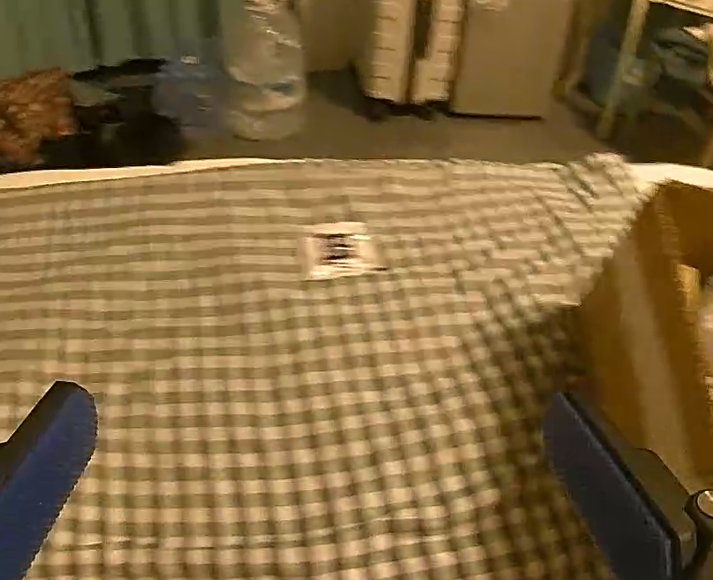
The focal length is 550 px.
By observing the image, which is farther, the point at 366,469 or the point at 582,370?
the point at 582,370

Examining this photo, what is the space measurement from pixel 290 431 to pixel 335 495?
56 mm

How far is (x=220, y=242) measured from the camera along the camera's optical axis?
0.459 metres

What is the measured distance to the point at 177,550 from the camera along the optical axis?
29.5 cm

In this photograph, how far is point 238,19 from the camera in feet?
4.600

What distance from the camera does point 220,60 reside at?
1.498 meters

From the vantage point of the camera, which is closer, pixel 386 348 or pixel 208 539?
pixel 208 539

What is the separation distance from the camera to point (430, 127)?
1.749 meters

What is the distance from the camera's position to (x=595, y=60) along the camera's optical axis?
187.5 centimetres

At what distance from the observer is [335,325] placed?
0.418m

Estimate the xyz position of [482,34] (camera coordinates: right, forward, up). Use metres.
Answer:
(0.414, 1.564, 0.798)

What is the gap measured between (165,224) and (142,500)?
0.818 feet

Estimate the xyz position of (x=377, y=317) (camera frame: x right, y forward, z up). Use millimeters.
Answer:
(17, 427, -22)

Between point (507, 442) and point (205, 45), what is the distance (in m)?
1.658

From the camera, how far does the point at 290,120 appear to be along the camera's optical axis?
1594 mm

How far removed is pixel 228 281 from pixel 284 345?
0.248ft

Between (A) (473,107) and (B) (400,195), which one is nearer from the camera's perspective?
(B) (400,195)

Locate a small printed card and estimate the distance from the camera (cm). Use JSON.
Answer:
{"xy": [340, 249], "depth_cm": 46.6}

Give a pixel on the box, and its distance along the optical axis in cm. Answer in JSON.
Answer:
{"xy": [632, 336], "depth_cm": 31.9}
